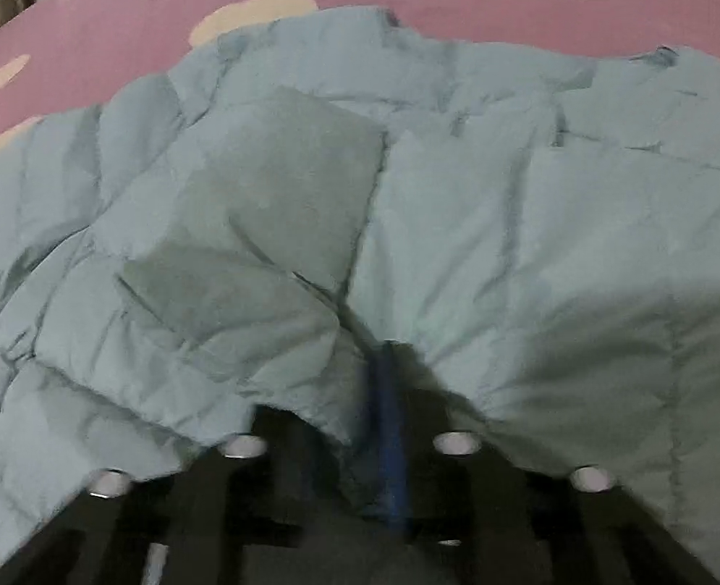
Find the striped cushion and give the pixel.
There isn't a striped cushion in this view.
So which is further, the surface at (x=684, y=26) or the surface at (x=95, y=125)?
The surface at (x=684, y=26), I'd say.
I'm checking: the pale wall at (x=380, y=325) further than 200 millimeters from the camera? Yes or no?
I can't find the pale wall in this picture.
